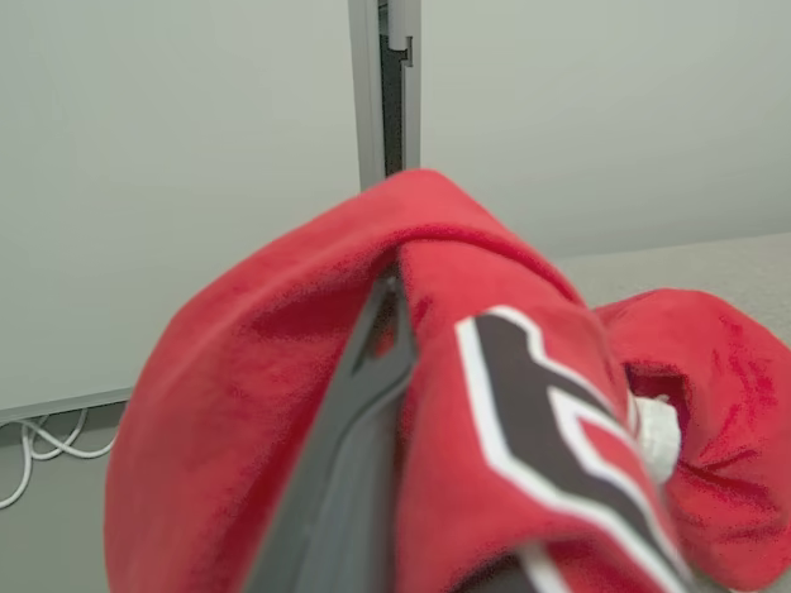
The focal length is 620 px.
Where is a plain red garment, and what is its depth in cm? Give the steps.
Location: (737, 455)
Opposite edges: (687, 291), (789, 567)
Size in the image = sqrt((789 - 687)^2 + (567 - 291)^2) = 294 px
Real size ≈ 12.8 cm
Distance from the camera = focal length * real size / size in the image = 620 * 12.8 / 294 = 27.0 cm
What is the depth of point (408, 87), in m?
0.69
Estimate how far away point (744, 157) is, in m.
0.86
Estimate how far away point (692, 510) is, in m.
0.26
